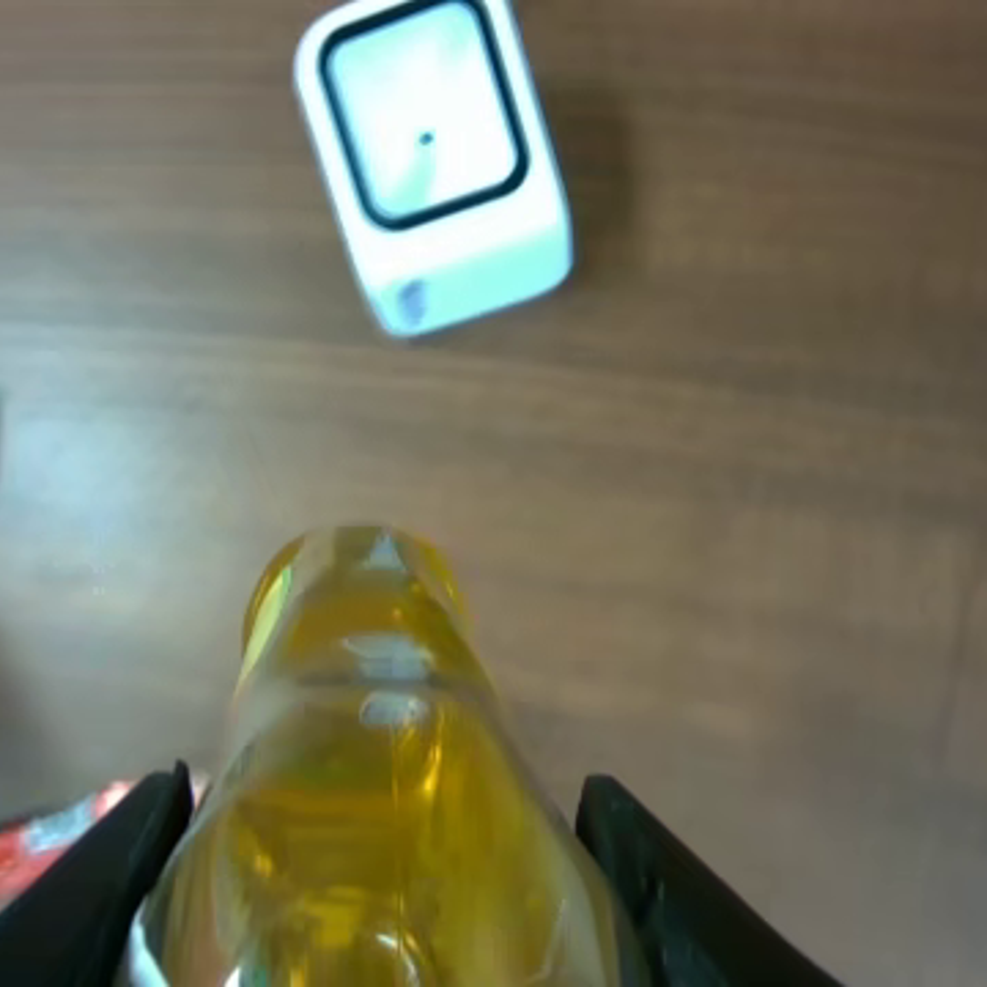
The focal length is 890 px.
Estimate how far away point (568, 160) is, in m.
0.427
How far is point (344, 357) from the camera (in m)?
0.433
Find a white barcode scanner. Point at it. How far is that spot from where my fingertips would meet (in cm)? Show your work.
Where the fingertips would meet: pixel (381, 818), depth ≈ 9.5 cm
White barcode scanner: pixel (412, 78), depth ≈ 36.1 cm
Forward = object depth - fingertip depth = 36.1 - 9.5 = 26.6 cm
Right of the fingertips ≈ 1.2 cm
Down from the fingertips ≈ -20.3 cm
Straight-line distance = sqrt(forward^2 + right^2 + down^2) = sqrt(26.6^2 + 1.2^2 + (-20.3)^2) = 33.5 cm
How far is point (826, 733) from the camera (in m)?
0.368
